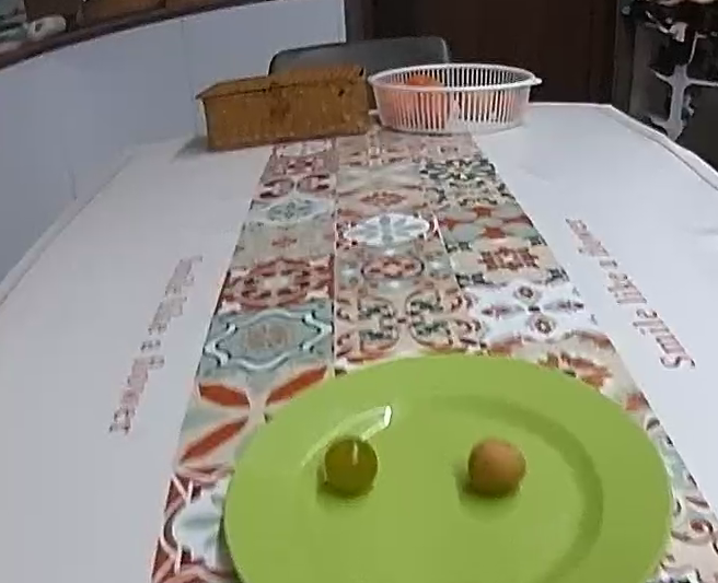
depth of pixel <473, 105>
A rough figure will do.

Maybe 1004 mm.

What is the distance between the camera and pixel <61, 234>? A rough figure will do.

Somewhere near 814 mm.

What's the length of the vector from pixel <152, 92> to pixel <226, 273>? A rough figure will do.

1514 mm or so.

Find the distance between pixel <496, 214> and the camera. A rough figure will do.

Around 674 mm.

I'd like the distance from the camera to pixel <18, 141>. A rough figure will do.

Close to 1611 mm.

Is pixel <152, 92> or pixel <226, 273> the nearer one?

The nearer one is pixel <226, 273>.

